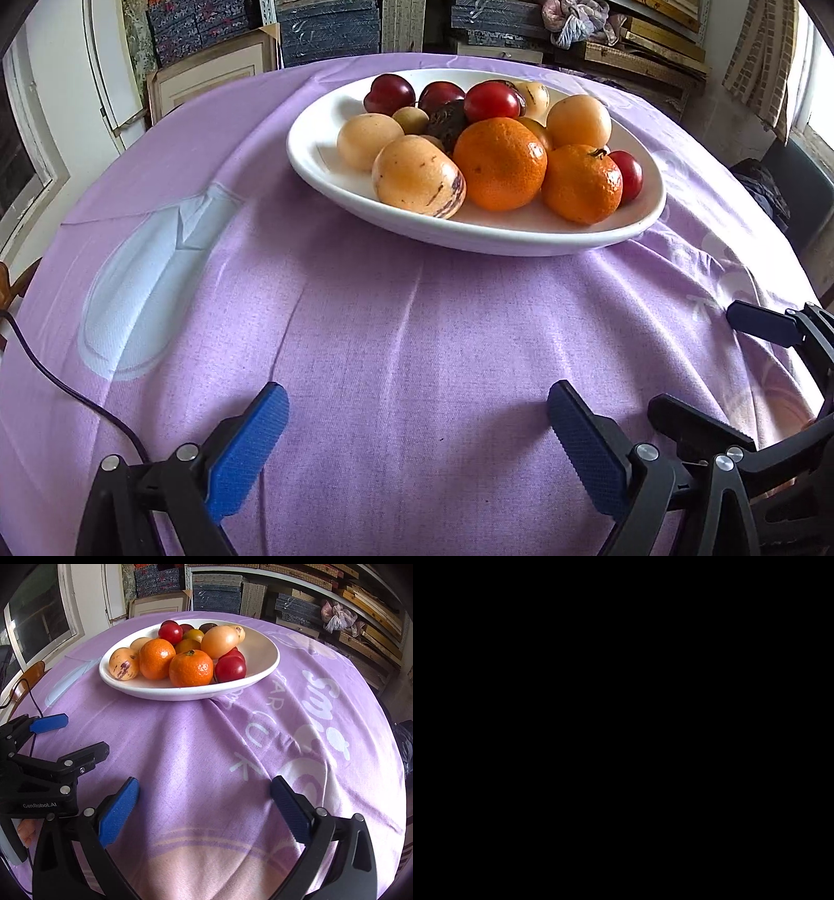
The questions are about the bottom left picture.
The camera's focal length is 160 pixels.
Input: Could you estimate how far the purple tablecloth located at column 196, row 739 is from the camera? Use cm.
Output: ~13.7cm.
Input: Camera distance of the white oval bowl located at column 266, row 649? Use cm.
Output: ~19.6cm.
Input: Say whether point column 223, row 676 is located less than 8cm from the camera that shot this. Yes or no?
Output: No.
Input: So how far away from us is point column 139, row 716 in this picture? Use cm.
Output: ~15.7cm.
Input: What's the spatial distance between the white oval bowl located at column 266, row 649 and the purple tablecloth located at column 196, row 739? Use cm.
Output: ~17.1cm.
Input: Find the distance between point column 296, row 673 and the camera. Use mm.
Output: ~210mm.
